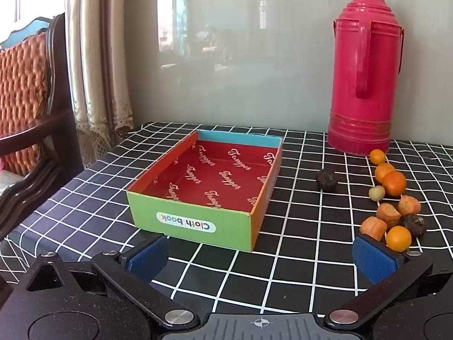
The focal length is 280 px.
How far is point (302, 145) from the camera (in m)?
0.606
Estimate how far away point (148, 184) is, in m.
0.366
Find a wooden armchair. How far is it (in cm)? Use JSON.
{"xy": [35, 141], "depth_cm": 57.4}
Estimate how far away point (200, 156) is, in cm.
53.5
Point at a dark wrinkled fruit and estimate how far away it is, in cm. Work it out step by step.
Location: (327, 182)
Opposite edges: (315, 176), (337, 184)
Size in pixels = √((337 - 315)² + (184 - 176)²) = 23 px
Real size ≈ 3.7 cm
Distance = focal length · real size / size in pixels = 280 · 3.7 / 23 = 45.0 cm
